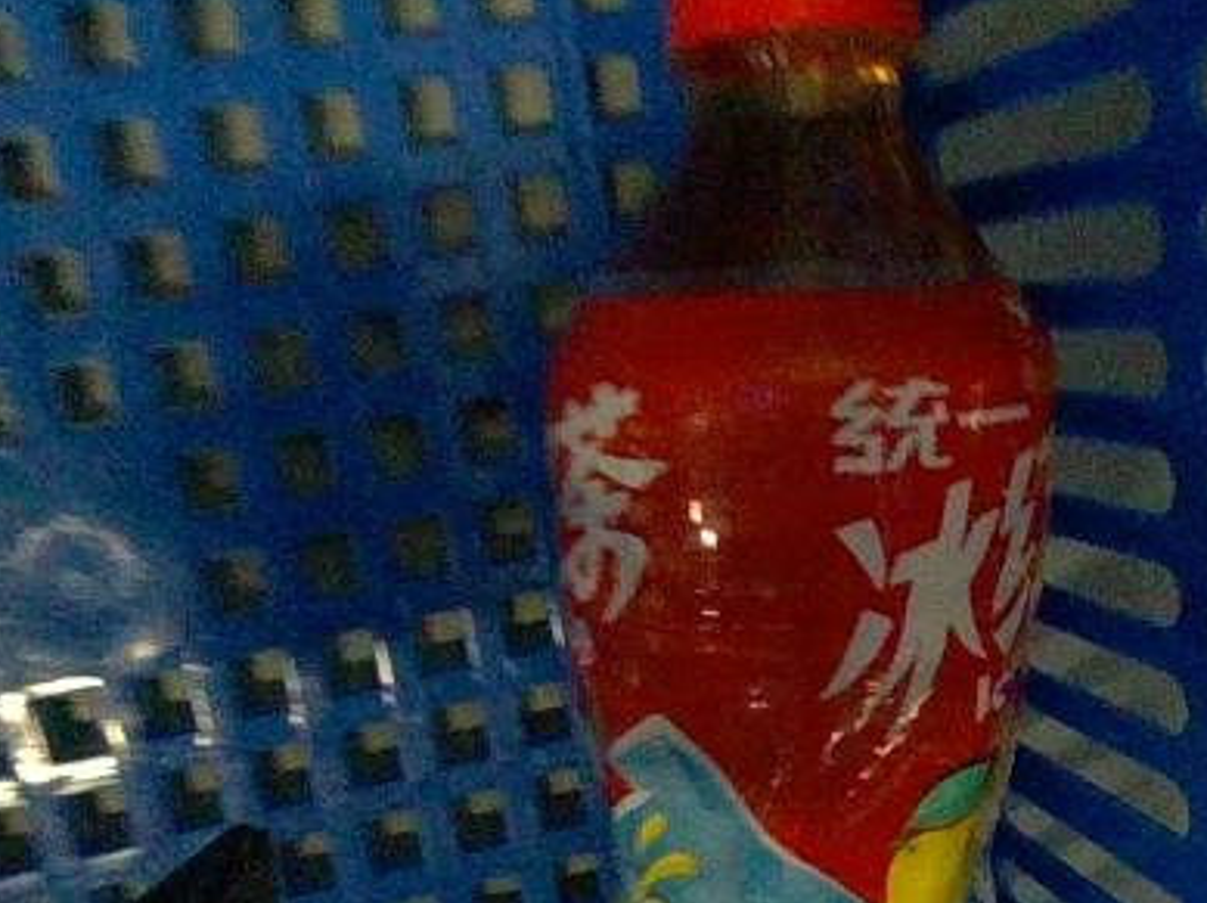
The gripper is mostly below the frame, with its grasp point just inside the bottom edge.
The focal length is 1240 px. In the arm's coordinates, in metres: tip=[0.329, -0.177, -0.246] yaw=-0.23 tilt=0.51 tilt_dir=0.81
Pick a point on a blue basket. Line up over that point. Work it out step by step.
Blue basket: at (48, 460)
Spot straight below the gripper: (620, 744)
Error right in the picture: about -0.071 m
Error up in the picture: about 0.033 m
Picture right, in the arm's axes = (cos(yaw), sin(yaw)) = (cos(-0.23), sin(-0.23)) = (0.974, -0.228)
Picture up, in the arm's axes = (-sin(yaw), cos(yaw)) = (0.228, 0.974)
Move = error right * picture right + error up * picture up = -0.071 * (0.974, -0.228) + 0.033 * (0.228, 0.974) = (-0.062, 0.048) m
Target = tip + move = (0.329, -0.177) + (-0.062, 0.048) = (0.267, -0.129) m
Length of the move = sqrt((-0.062)^2 + 0.048^2) = 0.078 m
Lined up to begin with (within 0.02 m)? 0.078 >= 0.02, so no
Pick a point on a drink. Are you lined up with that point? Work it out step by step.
Drink: at (802, 615)
Spot straight below the gripper: (620, 744)
Error right in the picture: about 0.016 m
Error up in the picture: about 0.017 m
Picture right, in the arm's axes = (cos(yaw), sin(yaw)) = (cos(-0.23), sin(-0.23)) = (0.974, -0.228)
Picture up, in the arm's axes = (-sin(yaw), cos(yaw)) = (0.228, 0.974)
Move = error right * picture right + error up * picture up = 0.016 * (0.974, -0.228) + 0.017 * (0.228, 0.974) = (0.019, 0.013) m
Target = tip + move = (0.329, -0.177) + (0.019, 0.013) = (0.348, -0.164) m
Length of the move = sqrt(0.019^2 + 0.013^2) = 0.023 m
Lined up (within 0.02 m)? 0.023 >= 0.02, so no
